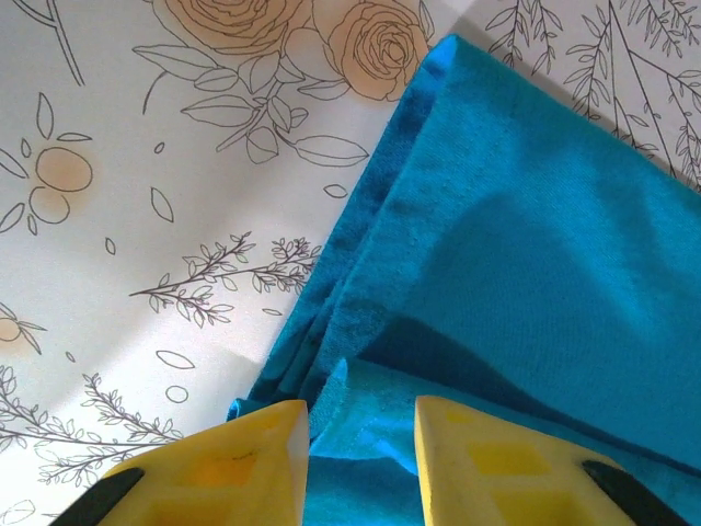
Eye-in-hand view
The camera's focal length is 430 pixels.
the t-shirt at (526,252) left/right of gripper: Right.
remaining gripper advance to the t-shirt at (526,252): 5.0 centimeters.
